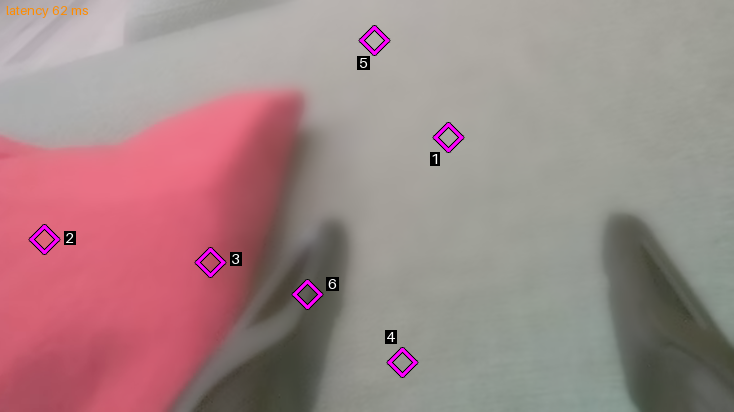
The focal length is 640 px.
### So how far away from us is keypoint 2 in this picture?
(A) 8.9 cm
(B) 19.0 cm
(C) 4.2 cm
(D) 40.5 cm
(B) 19.0 cm

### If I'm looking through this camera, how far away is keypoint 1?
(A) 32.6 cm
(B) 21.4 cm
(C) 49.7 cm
(B) 21.4 cm

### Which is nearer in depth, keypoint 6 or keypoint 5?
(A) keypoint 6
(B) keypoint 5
(A) keypoint 6

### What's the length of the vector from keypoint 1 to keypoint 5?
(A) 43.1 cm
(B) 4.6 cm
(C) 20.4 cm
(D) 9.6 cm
(D) 9.6 cm

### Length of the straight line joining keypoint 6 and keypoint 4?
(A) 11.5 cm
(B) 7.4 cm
(B) 7.4 cm

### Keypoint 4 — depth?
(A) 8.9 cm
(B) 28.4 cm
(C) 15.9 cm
(C) 15.9 cm

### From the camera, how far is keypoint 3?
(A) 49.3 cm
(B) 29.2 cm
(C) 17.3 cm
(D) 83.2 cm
(C) 17.3 cm

